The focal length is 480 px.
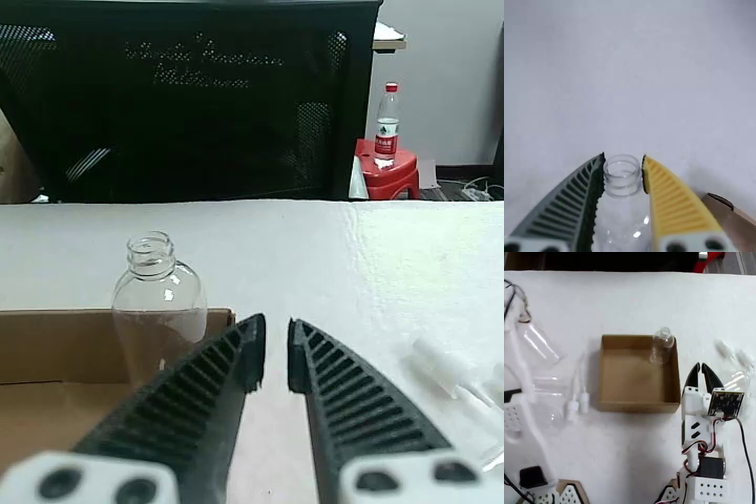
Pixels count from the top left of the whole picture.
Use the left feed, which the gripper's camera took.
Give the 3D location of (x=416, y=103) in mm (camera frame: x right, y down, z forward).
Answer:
(646, -585, 1832)

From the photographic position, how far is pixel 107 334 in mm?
309

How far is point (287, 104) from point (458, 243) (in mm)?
300

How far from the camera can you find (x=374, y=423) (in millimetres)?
88

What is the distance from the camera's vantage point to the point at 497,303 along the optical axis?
396 mm

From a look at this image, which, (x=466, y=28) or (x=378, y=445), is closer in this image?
(x=378, y=445)

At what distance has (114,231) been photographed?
527mm

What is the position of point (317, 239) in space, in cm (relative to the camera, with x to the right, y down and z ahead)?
(6.9, -1.4, 49.4)

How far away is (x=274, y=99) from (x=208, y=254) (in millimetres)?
275

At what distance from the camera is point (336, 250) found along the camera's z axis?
0.474 meters

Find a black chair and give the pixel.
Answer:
(170, 101)

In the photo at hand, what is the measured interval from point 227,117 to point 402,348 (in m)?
0.427

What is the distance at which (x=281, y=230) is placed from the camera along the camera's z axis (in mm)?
512

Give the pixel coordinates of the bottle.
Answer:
(159, 306)

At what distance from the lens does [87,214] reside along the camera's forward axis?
561 mm

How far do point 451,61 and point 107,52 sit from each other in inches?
60.01

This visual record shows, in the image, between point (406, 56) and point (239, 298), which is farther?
point (406, 56)

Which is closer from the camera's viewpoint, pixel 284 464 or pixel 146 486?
pixel 146 486

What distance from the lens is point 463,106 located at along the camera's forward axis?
5.979ft
